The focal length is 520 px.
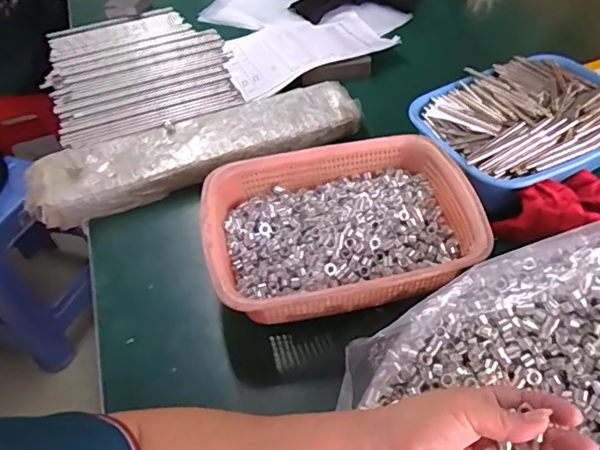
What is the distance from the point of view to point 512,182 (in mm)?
588

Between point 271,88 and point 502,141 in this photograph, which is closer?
point 502,141

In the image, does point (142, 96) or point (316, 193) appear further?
point (142, 96)

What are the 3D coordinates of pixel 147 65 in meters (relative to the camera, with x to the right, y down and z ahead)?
(-0.226, -0.238, 0.797)

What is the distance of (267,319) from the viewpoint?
52.4cm

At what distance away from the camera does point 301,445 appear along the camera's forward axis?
36.2cm

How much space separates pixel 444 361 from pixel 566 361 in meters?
0.101

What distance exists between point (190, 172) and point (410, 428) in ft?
1.507

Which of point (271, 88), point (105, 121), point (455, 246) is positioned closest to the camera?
point (455, 246)

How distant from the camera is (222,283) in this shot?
0.506 metres

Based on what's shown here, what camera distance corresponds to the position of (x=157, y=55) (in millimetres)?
812

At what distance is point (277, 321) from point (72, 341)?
96.5cm

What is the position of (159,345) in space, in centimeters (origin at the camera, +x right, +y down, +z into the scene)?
(-14.3, 12.3, 54.5)

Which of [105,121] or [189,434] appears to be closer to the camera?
[189,434]

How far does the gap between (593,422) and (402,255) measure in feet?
0.782

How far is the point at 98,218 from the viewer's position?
680mm

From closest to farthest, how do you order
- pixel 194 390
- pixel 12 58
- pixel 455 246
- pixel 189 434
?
pixel 189 434, pixel 194 390, pixel 455 246, pixel 12 58

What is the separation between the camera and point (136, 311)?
57.5 centimetres

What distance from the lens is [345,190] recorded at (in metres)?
0.624

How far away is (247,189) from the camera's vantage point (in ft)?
2.087

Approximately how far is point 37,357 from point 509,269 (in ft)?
3.983

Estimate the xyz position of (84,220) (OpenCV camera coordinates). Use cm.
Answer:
(-27.0, -0.6, 67.7)

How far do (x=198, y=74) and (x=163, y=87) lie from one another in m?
0.054
